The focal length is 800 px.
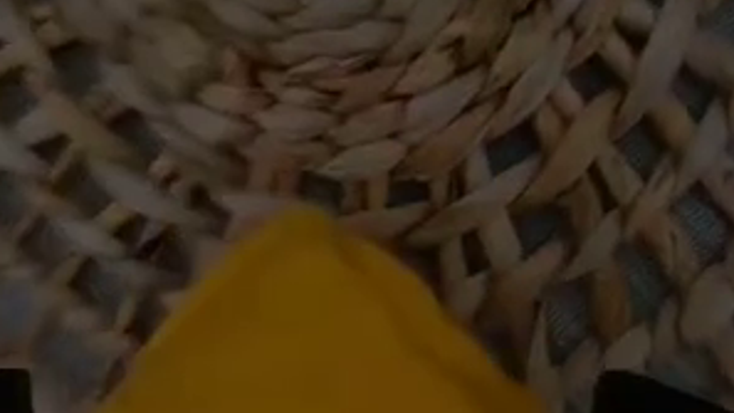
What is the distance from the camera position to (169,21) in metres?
0.169

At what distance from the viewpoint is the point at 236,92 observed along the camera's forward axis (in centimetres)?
17.0

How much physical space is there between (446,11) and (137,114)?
6.9 centimetres

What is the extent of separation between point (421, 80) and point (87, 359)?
0.337 feet

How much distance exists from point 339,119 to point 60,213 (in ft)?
0.231

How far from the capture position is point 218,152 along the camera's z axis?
17.3cm

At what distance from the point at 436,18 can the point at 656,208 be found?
5.7 centimetres

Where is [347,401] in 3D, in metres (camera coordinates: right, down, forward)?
(-0.003, 0.029, 0.120)

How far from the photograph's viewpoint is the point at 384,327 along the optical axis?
0.396ft

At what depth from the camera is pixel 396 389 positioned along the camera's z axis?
12.0 centimetres

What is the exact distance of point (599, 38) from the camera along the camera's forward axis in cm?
16.1

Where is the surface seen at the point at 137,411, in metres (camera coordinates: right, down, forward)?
(-0.037, 0.033, 0.123)

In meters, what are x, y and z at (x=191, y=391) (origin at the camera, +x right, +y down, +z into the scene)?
(-0.028, 0.029, 0.122)

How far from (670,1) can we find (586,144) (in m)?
0.029

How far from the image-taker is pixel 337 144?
0.555 ft

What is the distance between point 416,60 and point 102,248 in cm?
8.3

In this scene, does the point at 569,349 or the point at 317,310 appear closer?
the point at 317,310

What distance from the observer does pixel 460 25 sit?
16.3 cm

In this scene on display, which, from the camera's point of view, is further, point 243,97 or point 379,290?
point 243,97

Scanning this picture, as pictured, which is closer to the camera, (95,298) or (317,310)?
(317,310)

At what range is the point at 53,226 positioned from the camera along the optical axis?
0.183 meters
